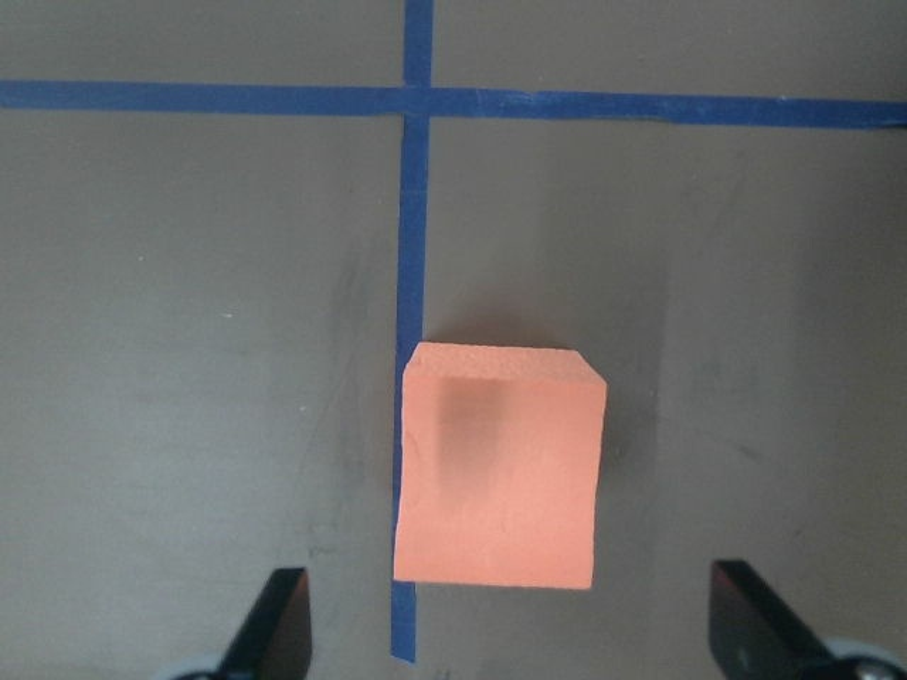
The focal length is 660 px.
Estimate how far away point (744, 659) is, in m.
0.13
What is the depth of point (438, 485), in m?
0.19
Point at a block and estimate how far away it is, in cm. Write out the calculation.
Location: (502, 421)
Opposite edges: (403, 461), (597, 471)
Apparent size = sqrt((597 - 403)^2 + (471 - 461)^2) = 194 px
Actual size: about 5.7 cm
Depth = focal length * actual size / apparent size = 660 * 5.7 / 194 = 19.4 cm
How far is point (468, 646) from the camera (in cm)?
26.3
